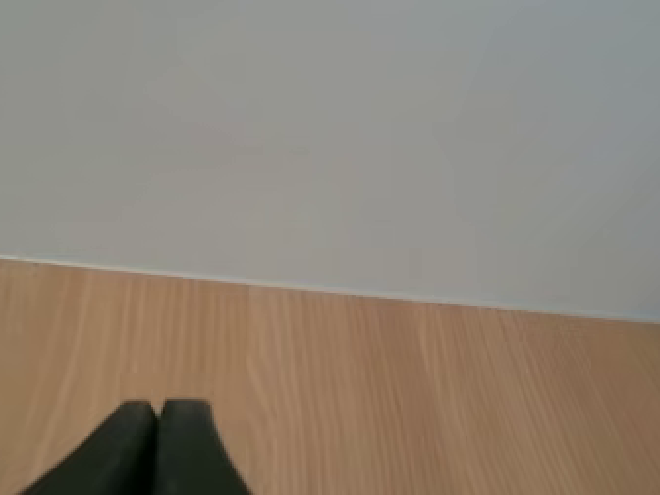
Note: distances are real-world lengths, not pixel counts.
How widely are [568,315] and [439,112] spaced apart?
0.461 feet

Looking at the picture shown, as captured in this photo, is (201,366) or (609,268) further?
(609,268)

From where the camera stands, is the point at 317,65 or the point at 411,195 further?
the point at 411,195

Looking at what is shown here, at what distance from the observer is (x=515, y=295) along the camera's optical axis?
40.0 cm

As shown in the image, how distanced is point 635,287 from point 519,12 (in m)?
0.17

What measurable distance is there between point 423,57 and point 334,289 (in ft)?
0.42

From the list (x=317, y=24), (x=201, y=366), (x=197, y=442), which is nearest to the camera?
(x=197, y=442)

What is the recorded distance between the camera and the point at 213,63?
0.31 meters

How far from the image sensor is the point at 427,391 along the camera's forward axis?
34.7cm

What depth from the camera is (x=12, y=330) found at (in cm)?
32.9

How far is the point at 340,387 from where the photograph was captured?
34.0 cm

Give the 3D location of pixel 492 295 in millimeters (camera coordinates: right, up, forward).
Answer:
(81, -24, 399)

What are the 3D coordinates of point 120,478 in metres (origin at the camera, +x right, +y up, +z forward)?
(-0.024, -0.027, 0.086)

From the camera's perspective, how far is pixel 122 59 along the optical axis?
12.17 inches

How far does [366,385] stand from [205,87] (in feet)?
0.49

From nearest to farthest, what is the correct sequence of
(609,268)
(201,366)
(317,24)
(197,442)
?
(197,442)
(317,24)
(201,366)
(609,268)

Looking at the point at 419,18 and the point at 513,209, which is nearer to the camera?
the point at 419,18

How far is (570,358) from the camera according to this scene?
0.38 m

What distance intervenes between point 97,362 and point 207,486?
25.4 centimetres

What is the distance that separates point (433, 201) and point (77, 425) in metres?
0.19

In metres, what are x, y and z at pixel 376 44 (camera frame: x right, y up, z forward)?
(0.018, 0.084, 0.314)

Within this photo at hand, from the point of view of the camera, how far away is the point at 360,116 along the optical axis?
33.4 cm

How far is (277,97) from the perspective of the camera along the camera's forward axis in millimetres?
325
